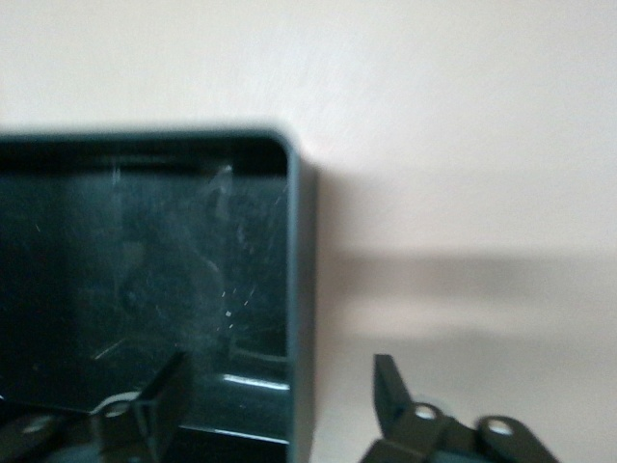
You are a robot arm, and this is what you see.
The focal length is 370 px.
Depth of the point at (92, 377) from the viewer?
about 32.4 cm

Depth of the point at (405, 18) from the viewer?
about 24.3 cm

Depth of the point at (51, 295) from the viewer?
about 32.2 cm

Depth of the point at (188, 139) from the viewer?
about 20.3 cm

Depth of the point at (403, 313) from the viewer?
about 26.7 cm

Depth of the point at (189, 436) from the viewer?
about 29.7 cm

